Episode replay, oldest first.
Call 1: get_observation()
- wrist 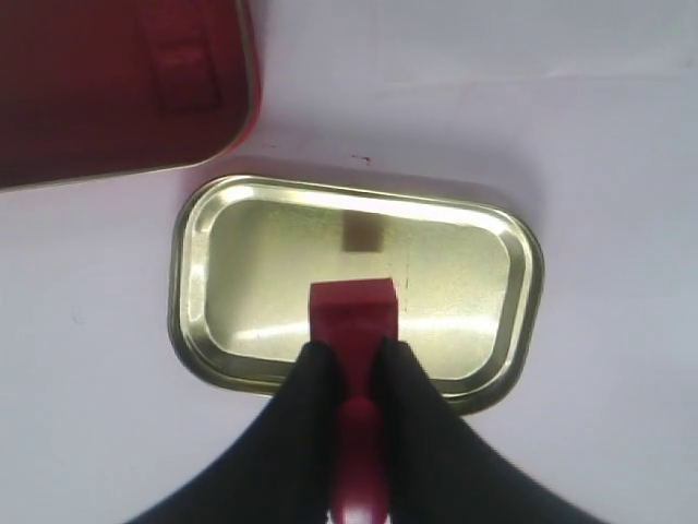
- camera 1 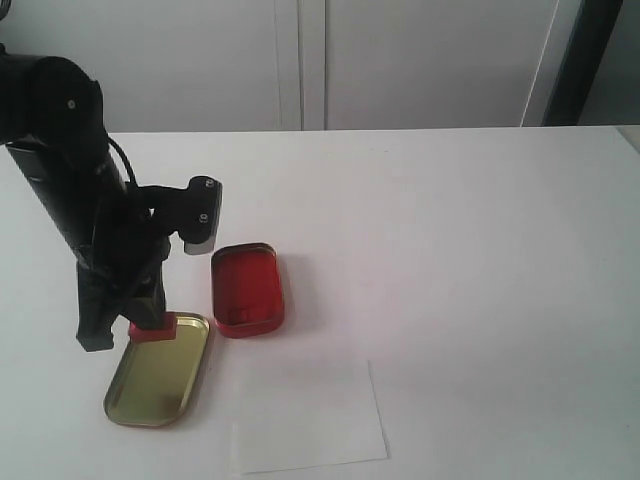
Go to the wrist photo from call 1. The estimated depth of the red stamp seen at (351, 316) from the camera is 4.6 inches.
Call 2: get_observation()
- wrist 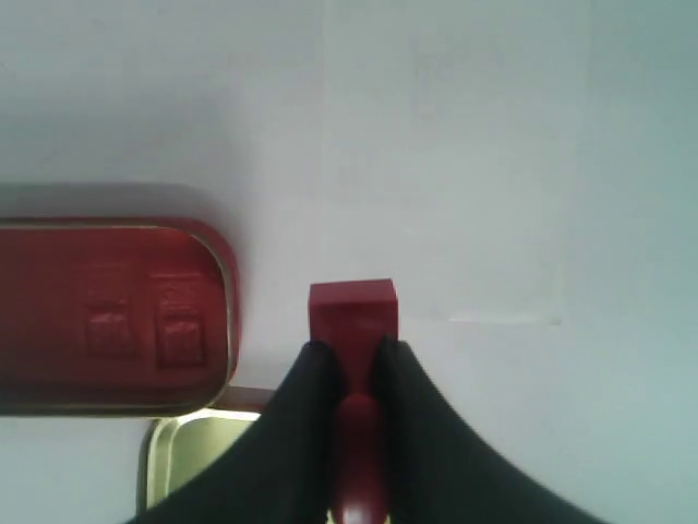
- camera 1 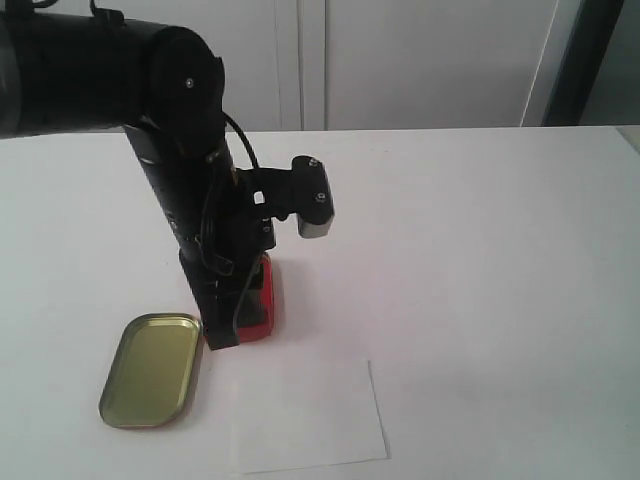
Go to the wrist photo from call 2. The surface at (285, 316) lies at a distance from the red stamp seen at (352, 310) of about 4.9 inches.
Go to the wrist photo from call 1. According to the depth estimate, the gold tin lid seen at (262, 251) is 8.0 inches from the camera.
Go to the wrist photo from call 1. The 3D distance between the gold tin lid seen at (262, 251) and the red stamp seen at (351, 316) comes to 3.6 inches.
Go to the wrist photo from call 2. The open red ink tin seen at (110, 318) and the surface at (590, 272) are 8.0 inches apart.
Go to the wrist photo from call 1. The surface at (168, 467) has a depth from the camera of 9.0 inches.
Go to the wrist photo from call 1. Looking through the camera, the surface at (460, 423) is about 3.3 inches away.
